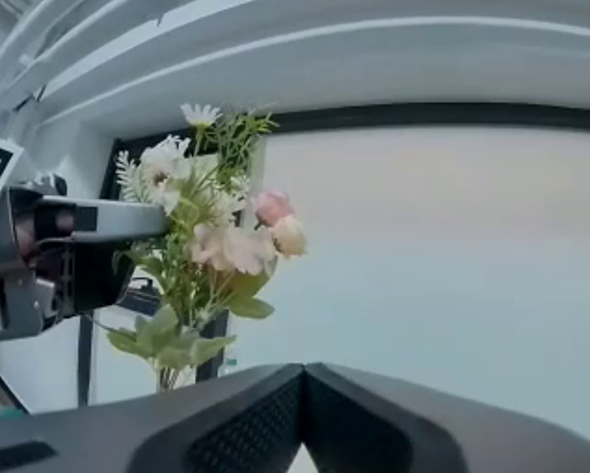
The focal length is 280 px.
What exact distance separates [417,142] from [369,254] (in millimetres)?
479

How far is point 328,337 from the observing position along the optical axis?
39.65 inches

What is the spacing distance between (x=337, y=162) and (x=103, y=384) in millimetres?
1736

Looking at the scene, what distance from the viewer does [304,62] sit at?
2.798 feet

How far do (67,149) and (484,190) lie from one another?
2.037 m

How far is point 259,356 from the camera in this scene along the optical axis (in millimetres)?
1088

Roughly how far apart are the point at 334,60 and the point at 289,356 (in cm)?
108.0

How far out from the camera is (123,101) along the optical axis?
1.182m

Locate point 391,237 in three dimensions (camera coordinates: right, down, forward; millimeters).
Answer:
(352, 4, 987)

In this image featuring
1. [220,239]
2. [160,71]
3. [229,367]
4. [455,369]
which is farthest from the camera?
[160,71]

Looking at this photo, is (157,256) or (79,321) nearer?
(157,256)

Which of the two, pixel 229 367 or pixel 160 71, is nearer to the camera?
pixel 229 367

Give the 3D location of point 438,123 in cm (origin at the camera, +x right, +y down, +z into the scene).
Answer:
(56.3, -44.4, 98.3)

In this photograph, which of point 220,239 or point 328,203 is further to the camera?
point 328,203

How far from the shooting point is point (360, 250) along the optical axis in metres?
1.019

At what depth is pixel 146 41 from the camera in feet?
3.356

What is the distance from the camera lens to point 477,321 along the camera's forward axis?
835 millimetres

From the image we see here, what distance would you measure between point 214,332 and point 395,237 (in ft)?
2.587

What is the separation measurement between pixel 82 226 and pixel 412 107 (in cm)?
112.2

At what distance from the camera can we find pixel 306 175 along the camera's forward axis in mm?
1148

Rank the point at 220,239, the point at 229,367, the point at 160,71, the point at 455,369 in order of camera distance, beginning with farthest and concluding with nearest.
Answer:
the point at 160,71 → the point at 455,369 → the point at 229,367 → the point at 220,239

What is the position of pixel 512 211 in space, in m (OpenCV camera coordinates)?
(0.775, -0.087, 0.843)

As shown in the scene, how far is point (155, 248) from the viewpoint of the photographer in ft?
0.739
